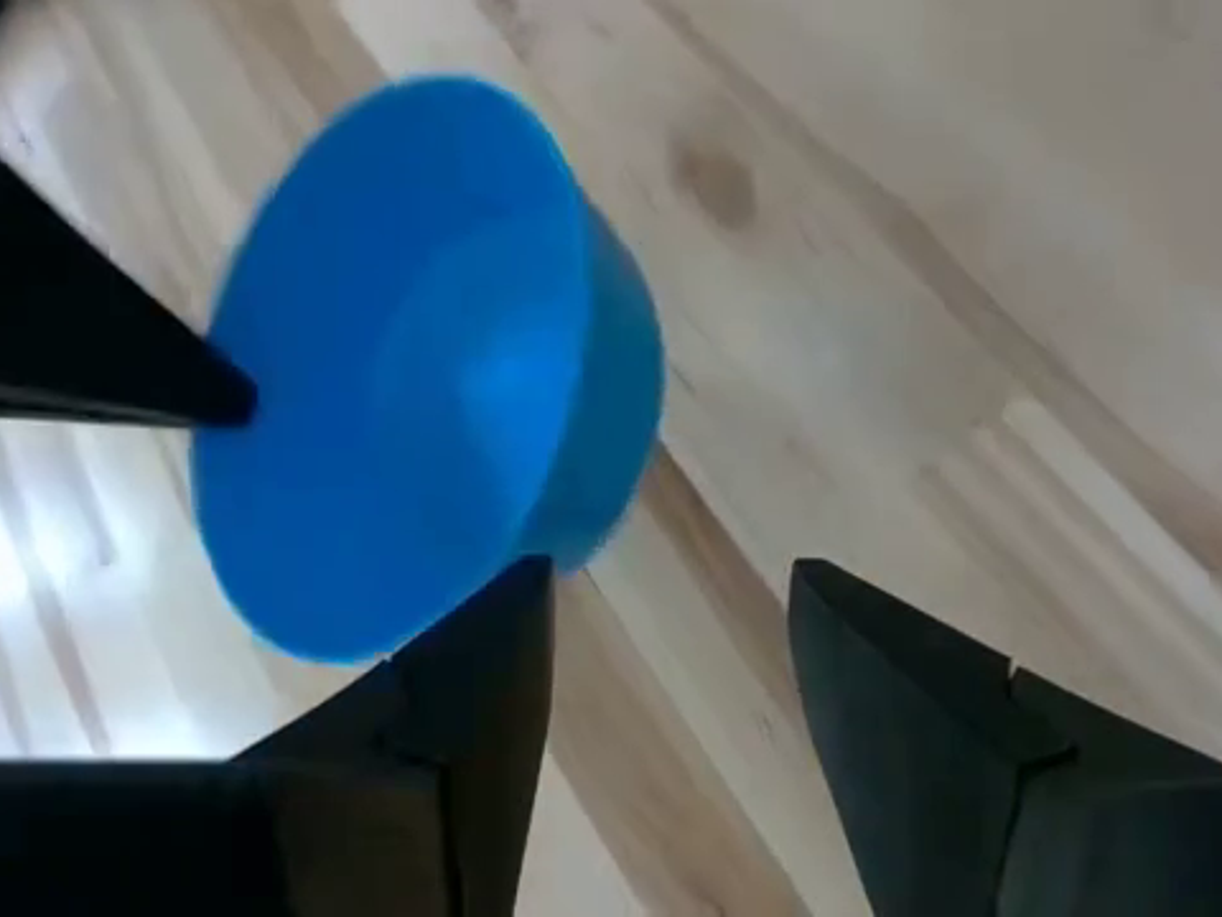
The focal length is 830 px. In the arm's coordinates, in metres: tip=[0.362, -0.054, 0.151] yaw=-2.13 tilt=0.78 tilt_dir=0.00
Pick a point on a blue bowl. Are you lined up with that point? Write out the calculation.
Blue bowl: pixel (436, 327)
Spot straight below the gripper: (882, 664)
Gap right in the picture ≈ -0.080 m
Gap up in the picture ≈ 0.079 m
Picture right, in the arm's axes = (cos(yaw), sin(yaw)) = (cos(-2.13), sin(-2.13)) = (-0.531, -0.848)
Picture up, in the arm's axes = (-sin(yaw), cos(yaw)) = (0.848, -0.531)
Move = gap right × picture right + gap up × picture up = -0.080 × (-0.531, -0.848) + 0.079 × (0.848, -0.531) = (0.109, 0.026) m
Target = tip + move = (0.362, -0.054) + (0.109, 0.026) = (0.471, -0.028) m
Length of the move = √(0.109² + 0.026²) = 0.112 m
Lined up (within 0.02 m)? 0.112 ≥ 0.02, so no
